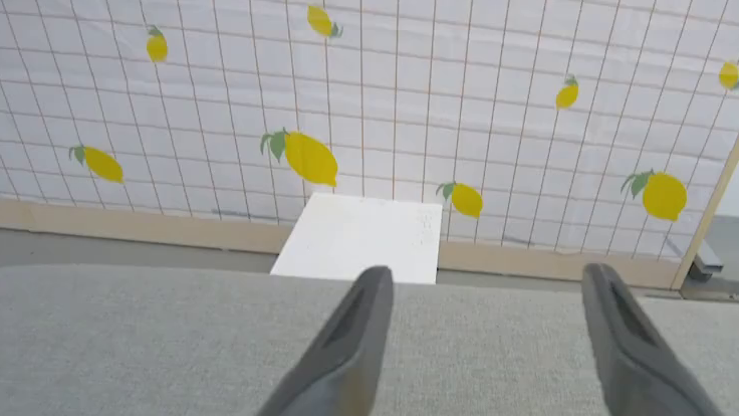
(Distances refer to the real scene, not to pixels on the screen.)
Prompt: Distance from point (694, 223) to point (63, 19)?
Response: 39.4 in

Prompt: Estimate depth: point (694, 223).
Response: 30.0 in

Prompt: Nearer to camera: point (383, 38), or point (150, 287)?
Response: point (150, 287)

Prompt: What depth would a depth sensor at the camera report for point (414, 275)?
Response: 26.0 in

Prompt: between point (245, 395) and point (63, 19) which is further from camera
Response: point (63, 19)

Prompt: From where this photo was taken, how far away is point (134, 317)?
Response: 12.2 in

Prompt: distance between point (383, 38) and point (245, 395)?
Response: 22.2 in

